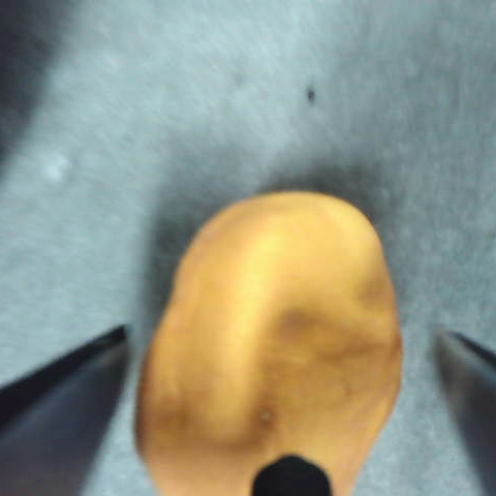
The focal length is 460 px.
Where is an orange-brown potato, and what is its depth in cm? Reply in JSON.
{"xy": [274, 359], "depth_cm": 9.4}
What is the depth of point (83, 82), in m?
0.156
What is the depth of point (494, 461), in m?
0.104
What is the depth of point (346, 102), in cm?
15.3
